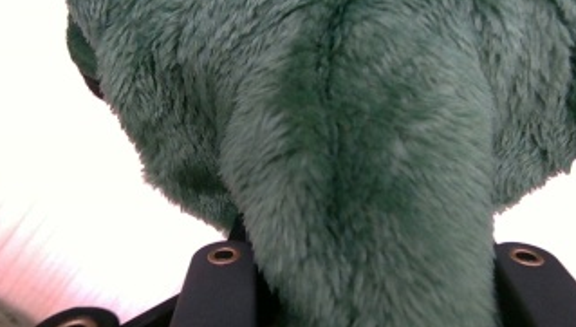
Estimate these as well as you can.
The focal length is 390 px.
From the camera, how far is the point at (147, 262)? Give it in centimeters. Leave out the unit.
24
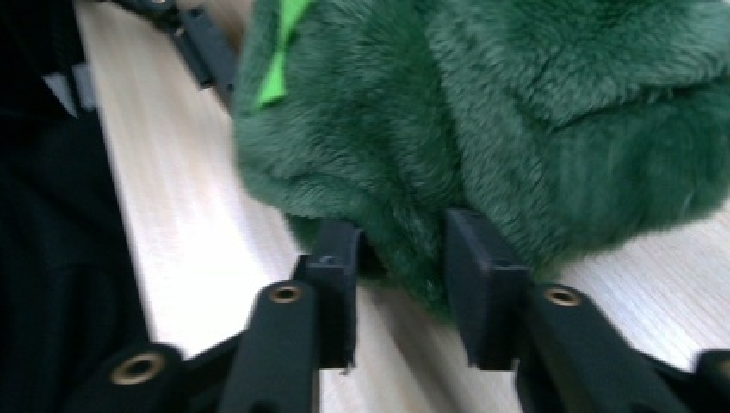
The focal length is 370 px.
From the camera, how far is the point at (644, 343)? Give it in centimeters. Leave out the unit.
11
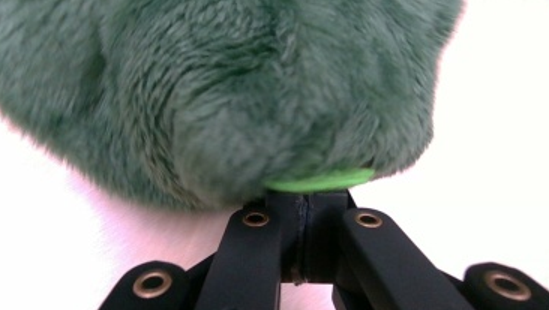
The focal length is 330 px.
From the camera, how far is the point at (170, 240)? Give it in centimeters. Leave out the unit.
9
